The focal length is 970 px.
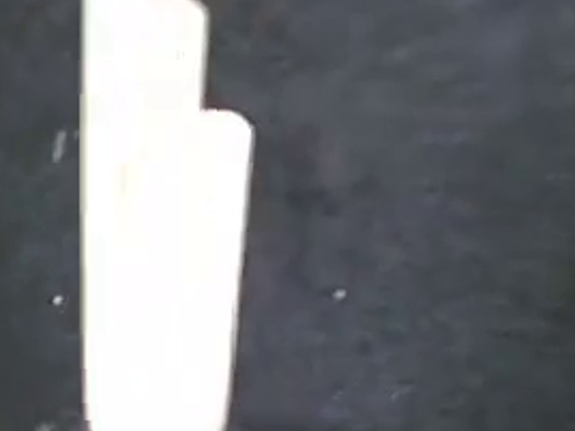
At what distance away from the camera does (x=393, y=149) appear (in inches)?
4.31

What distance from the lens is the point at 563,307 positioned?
0.388 ft

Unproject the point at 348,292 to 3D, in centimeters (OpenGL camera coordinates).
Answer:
(0.7, -0.9, -11.5)

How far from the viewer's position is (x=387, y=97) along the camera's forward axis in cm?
10.8

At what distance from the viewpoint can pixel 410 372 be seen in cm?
12.0

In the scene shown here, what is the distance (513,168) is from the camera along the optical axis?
0.112 metres

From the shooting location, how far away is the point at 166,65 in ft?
0.333

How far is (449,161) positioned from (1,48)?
0.050m

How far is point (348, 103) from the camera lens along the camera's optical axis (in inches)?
4.23

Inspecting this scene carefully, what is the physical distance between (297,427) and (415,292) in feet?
0.073

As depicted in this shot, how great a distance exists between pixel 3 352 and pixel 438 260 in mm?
53

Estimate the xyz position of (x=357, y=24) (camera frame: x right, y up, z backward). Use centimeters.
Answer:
(0.7, 1.9, -10.5)

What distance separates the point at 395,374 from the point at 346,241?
0.74 inches

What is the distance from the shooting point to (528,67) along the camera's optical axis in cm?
10.8

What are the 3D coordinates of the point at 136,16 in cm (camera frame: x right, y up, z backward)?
(-1.5, 2.0, -10.1)

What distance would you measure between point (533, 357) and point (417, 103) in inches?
1.37

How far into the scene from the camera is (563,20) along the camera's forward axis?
10.6 cm
